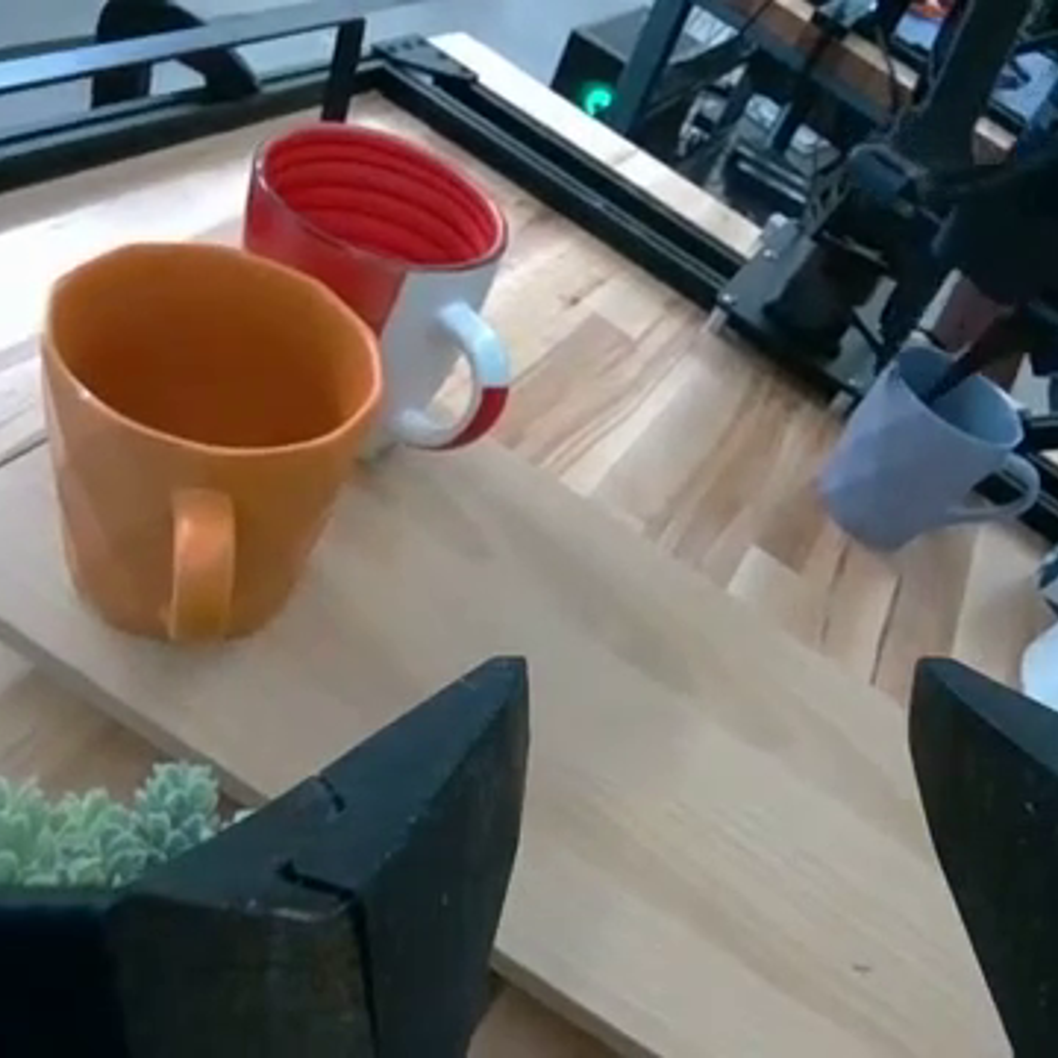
The orange mug at (207, 354) measures 78 mm across.
Between the orange mug at (207, 354) and the pale wooden board at (736, 924), the distance is 251 mm.
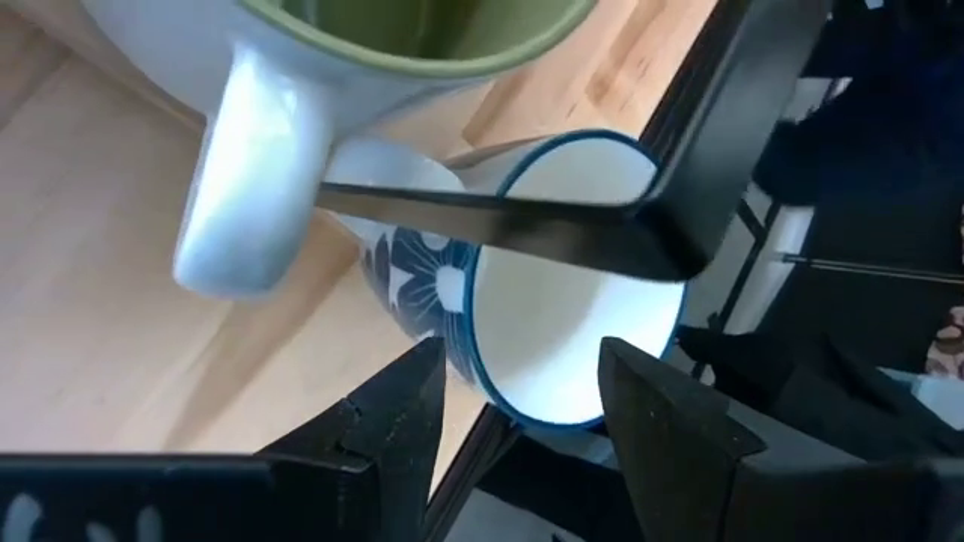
The handle at (268, 134) measures 17 mm across.
Between the handle at (268, 134) and the blue-flowered mug at (520, 309), the distance is 84 mm.
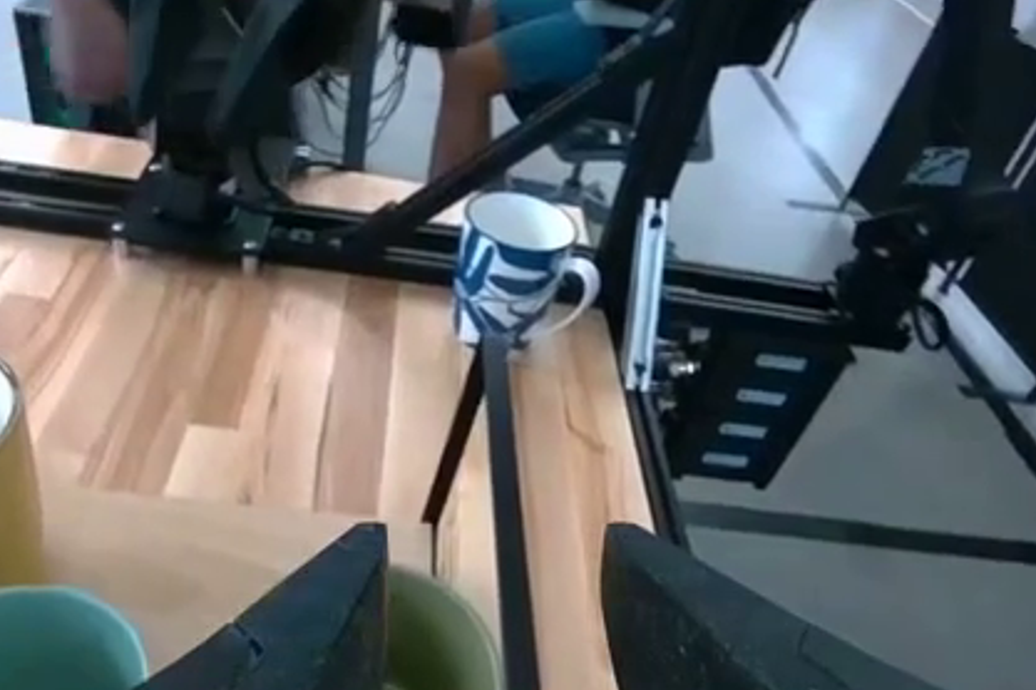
The blue-flowered mug at (518, 229) measures 105 mm across.
Between the blue-flowered mug at (518, 229) and the teal-green mug at (26, 654), the distance is 427 mm.
